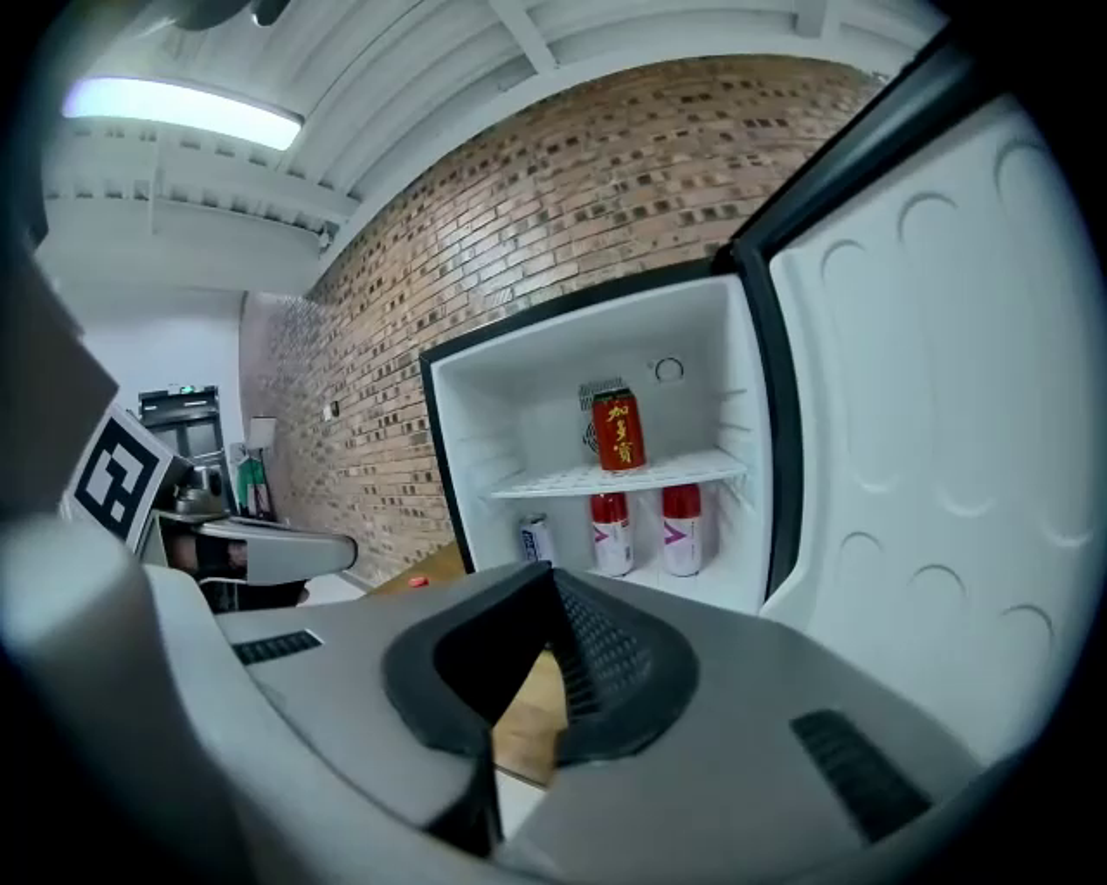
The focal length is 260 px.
<question>gripper aperture needed for the red can at pixel [616, 422] in mm? A rough figure will do. Digits only.</question>
<answer>63</answer>
<question>what is distance of the red can at pixel [616, 422] to the camera
[mm] A rough figure will do. Digits only.</question>
<answer>337</answer>
<question>Actual length of the red can at pixel [616, 422], please. [mm] A rough figure will do. Digits only.</question>
<answer>103</answer>
